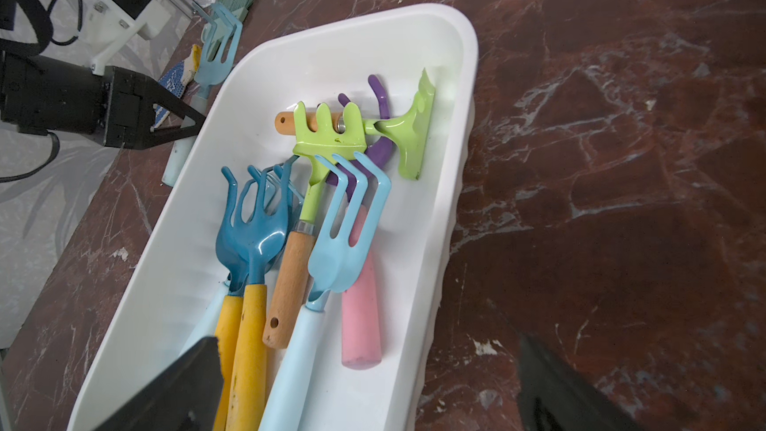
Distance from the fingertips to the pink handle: 10.0 cm.
